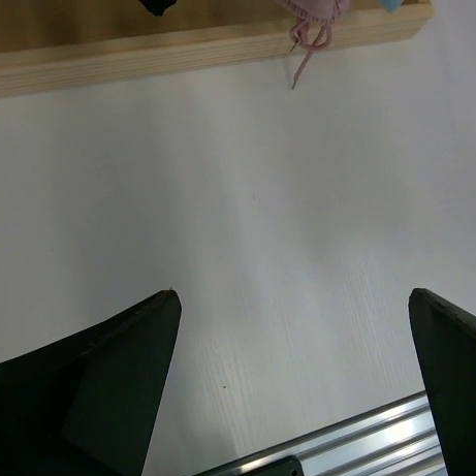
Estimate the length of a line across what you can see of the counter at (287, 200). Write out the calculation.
Physical span ≈ 43.1 cm
Edges: (257, 62), (335, 421)
Span in the image = sqrt((335 - 257)^2 + (421 - 62)^2) = 367 px
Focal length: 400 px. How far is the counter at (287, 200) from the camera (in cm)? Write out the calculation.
Depth = focal length * physical span / span in the image = 400 * 43.1 / 367 = 47.0 cm
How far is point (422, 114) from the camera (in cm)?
52.7
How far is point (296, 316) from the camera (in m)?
0.462
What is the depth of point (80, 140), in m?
0.424
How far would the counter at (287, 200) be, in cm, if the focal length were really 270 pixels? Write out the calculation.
Depth = focal length * physical span / span in the image = 270 * 43.1 / 367 = 31.7 cm
